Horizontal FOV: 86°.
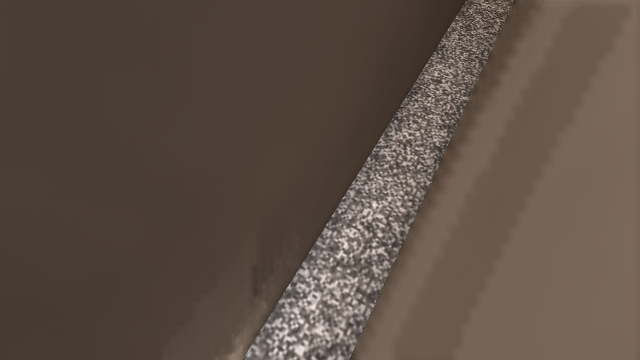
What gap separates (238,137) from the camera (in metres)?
0.219

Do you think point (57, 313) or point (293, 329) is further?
point (293, 329)

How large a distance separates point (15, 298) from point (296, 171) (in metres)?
0.254

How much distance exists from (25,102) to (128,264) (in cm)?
10.2

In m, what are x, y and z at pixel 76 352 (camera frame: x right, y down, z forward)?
(-0.120, 0.085, 0.171)

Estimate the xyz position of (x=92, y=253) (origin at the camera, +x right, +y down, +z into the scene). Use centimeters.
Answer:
(-9.9, 3.2, 15.0)

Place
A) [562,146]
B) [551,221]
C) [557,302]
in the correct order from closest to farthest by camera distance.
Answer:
[557,302] < [551,221] < [562,146]

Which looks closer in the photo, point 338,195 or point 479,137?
point 479,137

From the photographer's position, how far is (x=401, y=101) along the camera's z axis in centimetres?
88.8

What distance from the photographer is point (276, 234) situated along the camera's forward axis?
401 mm

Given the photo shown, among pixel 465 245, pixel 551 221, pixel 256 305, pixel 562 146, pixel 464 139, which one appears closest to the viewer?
pixel 551 221

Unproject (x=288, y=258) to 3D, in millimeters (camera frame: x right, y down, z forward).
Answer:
(-47, 118, 521)

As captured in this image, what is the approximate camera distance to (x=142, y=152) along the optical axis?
15.0 cm

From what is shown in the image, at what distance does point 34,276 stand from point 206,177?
9.4cm

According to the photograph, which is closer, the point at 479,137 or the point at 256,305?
the point at 479,137

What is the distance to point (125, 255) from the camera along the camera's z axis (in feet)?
0.562

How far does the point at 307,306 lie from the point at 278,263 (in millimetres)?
177

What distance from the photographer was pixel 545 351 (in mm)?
80

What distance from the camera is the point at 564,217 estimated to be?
0.337 ft

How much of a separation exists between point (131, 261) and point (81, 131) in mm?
84

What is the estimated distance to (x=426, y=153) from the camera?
82.8 cm

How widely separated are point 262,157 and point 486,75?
64.3 cm

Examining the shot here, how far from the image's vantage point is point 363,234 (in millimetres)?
698
